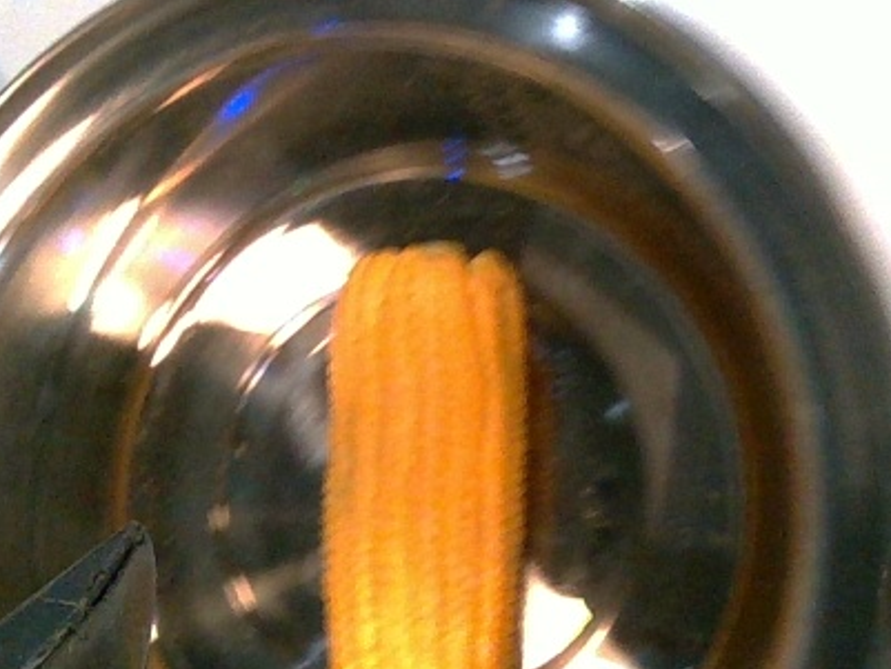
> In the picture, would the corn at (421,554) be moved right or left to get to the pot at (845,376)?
Right
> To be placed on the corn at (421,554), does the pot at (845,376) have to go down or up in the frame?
Down
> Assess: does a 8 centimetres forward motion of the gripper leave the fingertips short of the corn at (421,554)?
Yes
